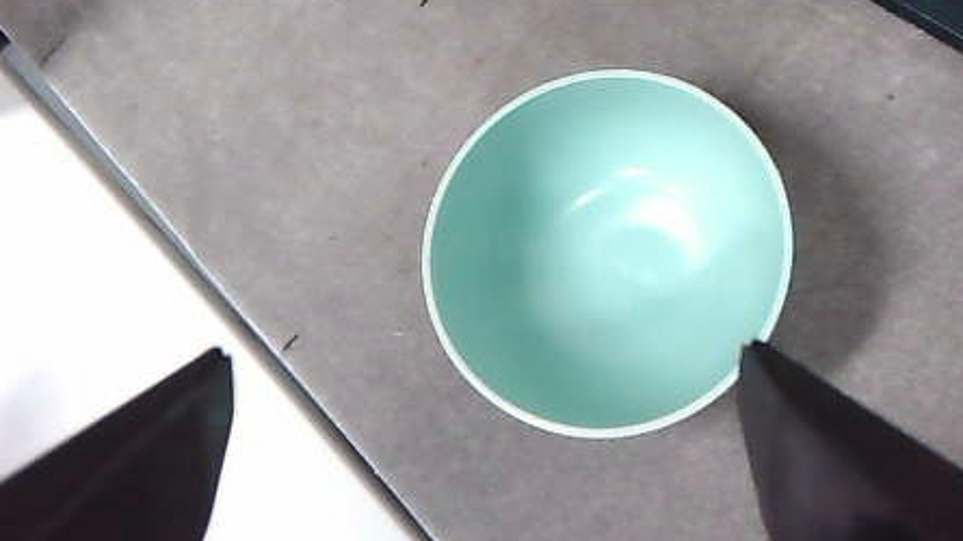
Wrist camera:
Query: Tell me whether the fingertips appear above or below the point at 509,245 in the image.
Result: below
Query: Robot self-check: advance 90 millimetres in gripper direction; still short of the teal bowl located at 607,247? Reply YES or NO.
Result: YES
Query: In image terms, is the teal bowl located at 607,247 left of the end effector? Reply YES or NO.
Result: NO
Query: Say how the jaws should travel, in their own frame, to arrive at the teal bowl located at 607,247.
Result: right: 45 millimetres, down: 96 millimetres and forward: 220 millimetres
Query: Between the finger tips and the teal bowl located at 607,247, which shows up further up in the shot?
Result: the teal bowl located at 607,247
